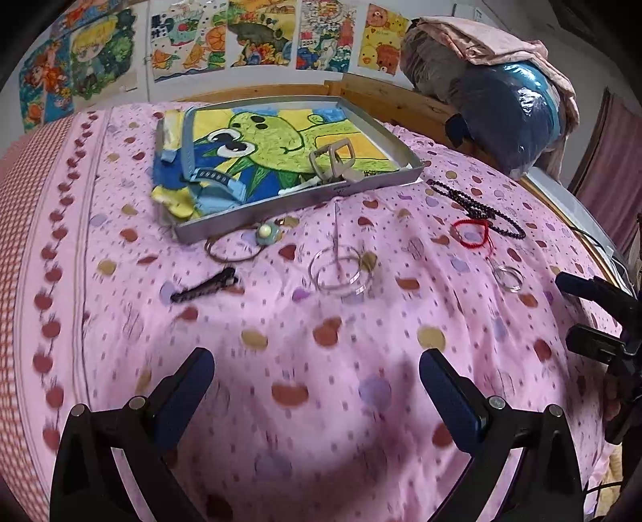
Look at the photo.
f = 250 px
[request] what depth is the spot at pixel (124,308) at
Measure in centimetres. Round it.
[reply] 14
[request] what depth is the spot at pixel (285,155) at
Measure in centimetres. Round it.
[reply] 31
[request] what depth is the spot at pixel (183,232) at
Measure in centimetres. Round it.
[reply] 20
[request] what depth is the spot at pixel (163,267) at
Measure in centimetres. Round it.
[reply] 17
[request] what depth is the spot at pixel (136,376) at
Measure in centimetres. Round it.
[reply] 11
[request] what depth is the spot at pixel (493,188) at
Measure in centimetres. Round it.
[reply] 31
